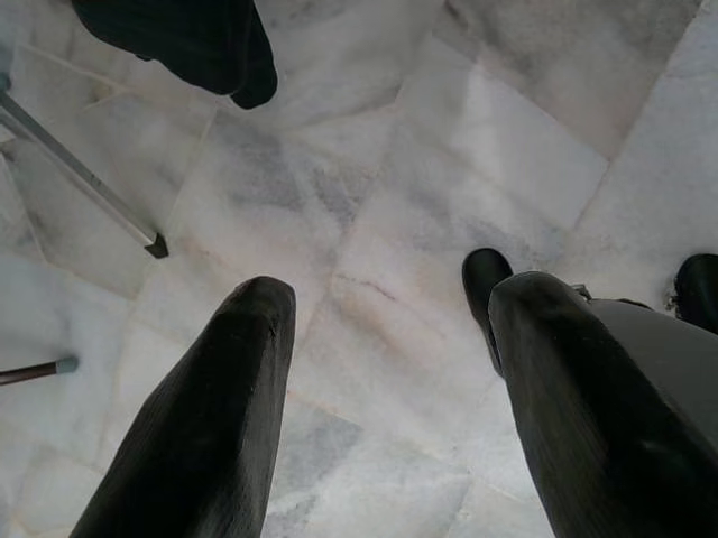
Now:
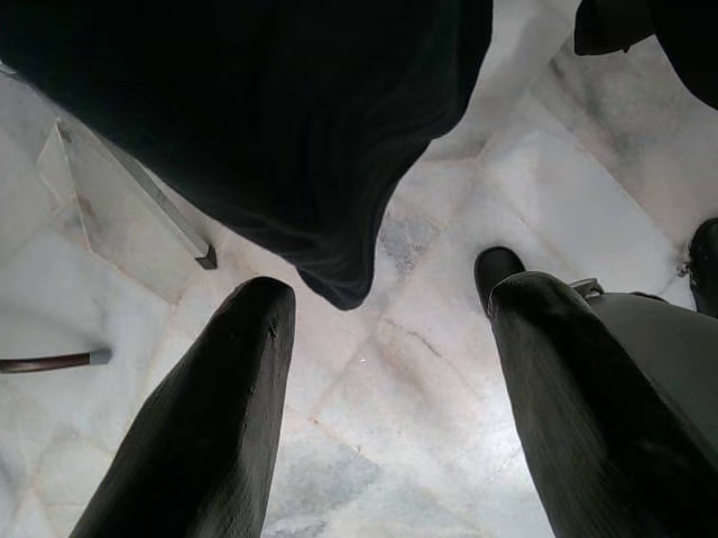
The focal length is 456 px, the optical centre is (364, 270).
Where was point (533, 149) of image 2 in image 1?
[445, 85]
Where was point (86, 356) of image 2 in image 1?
[52, 366]
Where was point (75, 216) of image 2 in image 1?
[27, 231]
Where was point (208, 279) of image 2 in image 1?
[161, 268]
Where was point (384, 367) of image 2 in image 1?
[344, 322]
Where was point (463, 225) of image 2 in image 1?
[394, 169]
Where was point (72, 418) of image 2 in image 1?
[48, 437]
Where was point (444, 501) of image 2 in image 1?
[428, 449]
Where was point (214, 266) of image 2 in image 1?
[166, 253]
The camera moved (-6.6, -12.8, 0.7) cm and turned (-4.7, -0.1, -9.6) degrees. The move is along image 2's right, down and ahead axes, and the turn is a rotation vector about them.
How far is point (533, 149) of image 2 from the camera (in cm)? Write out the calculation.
Match in image 1: (445, 85)
Lens distortion: small
With the camera's turn undone = (445, 85) rotated by (4.7, 0.1, 9.6) degrees = (483, 57)
Disparity in y = 57 - 149 = -92 px
Pixels from centre = 57 - 270 = -213 px
Depth = (focal length * move down - pixels from centre * move ahead) / disparity = (456 * (-12.8) - (-213) * 0.7) / (-92) = (-5836.8 - (-149.1)) / (-92) = -5687.7 / (-92) = 61.8 cm
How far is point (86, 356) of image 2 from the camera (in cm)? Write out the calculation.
Match in image 1: (52, 366)
Lens distortion: small
With the camera's turn undone = (52, 366) rotated by (4.7, 0.1, 9.6) degrees = (48, 275)
Disparity in y = 275 - 356 = -81 px
Pixels from centre = 275 - 270 = 5 px
Depth = (focal length * move down - pixels from centre * move ahead) / disparity = (456 * (-12.8) - 5 * 0.7) / (-81) = (-5836.8 - 3.5) / (-81) = -5840.3 / (-81) = 72.1 cm
